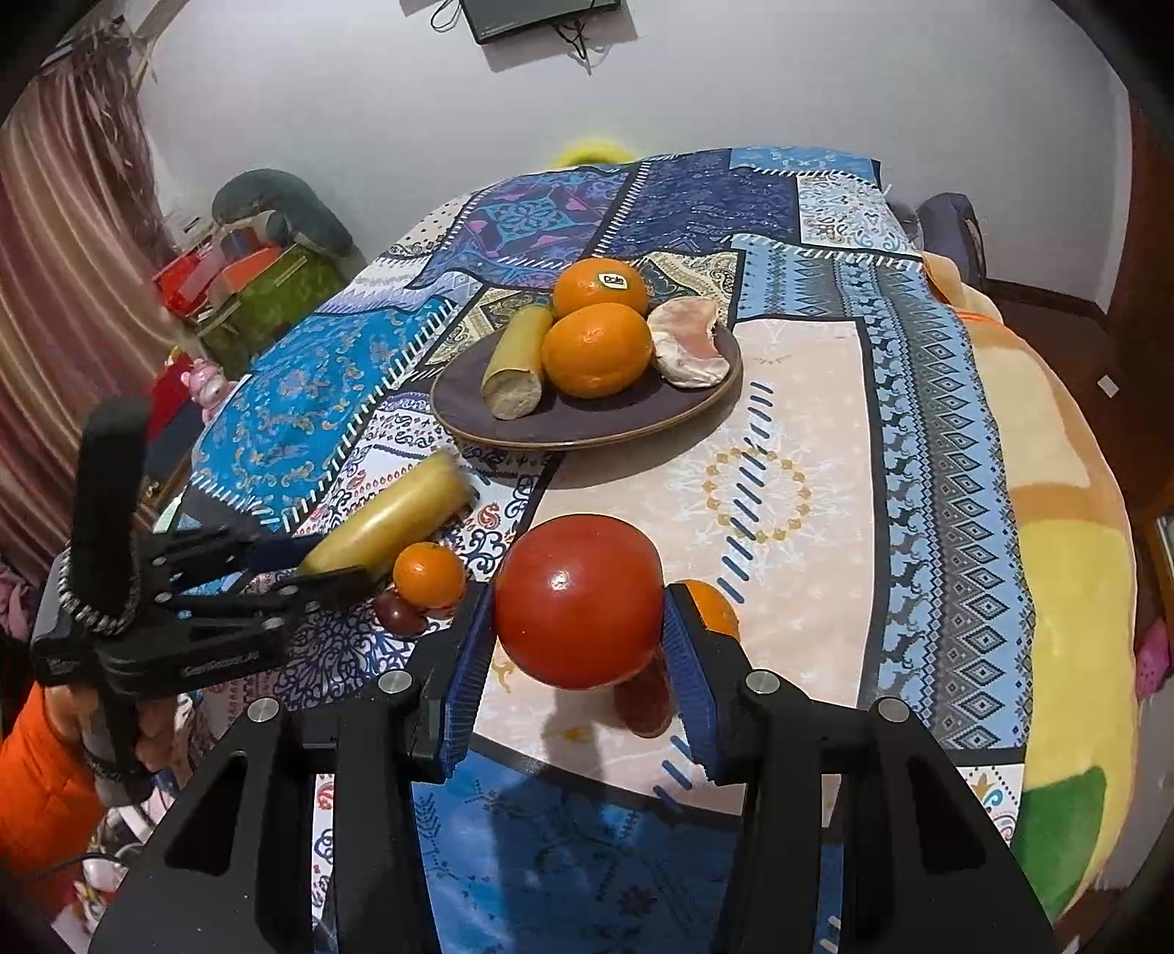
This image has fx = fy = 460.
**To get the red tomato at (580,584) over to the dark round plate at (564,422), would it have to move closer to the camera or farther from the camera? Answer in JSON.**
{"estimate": "farther"}

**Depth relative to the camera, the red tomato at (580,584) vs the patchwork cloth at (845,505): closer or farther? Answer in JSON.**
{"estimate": "closer"}

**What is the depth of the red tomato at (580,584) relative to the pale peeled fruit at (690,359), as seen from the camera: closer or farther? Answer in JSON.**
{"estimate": "closer"}

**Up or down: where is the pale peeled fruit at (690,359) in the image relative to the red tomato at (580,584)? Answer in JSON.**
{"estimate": "up"}

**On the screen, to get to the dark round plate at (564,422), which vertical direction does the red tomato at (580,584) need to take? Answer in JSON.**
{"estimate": "up"}

